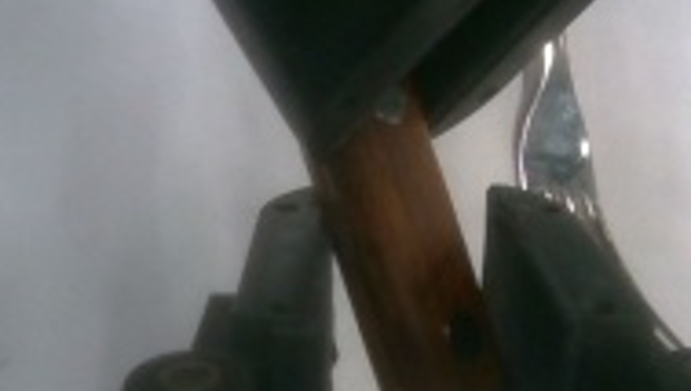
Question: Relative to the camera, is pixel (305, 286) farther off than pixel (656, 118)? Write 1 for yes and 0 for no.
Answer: 0

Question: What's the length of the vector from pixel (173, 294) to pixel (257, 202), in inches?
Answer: 0.9

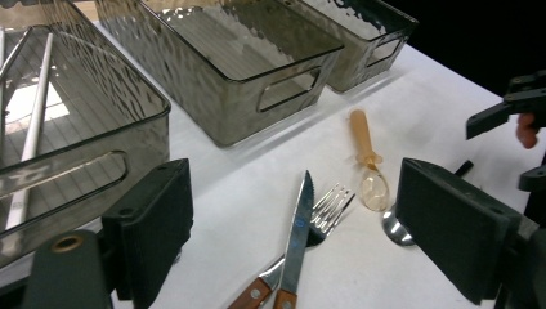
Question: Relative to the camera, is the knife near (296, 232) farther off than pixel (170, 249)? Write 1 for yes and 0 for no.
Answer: 1

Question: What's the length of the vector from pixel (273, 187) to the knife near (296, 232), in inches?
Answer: 1.9

